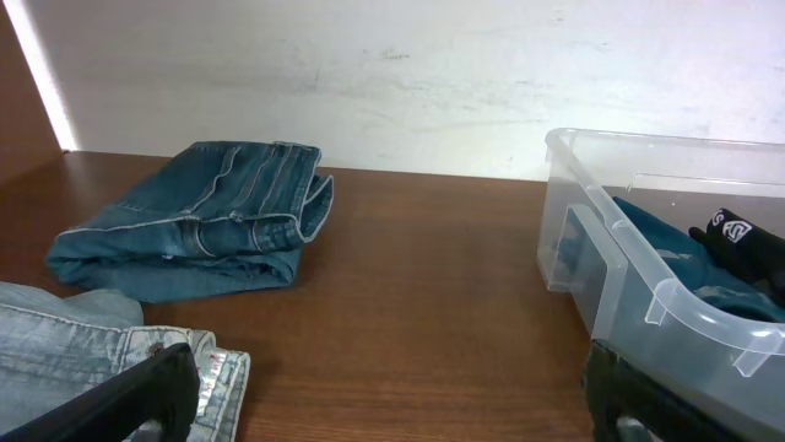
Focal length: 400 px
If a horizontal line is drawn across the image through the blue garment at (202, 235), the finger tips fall below it.
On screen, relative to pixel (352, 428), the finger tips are higher.
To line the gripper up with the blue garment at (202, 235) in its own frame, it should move 6.6 inches left and 3.6 inches down.
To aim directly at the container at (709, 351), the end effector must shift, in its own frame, down.
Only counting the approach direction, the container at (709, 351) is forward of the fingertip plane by 2.5 inches.
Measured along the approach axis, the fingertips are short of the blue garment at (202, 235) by 9.3 inches.
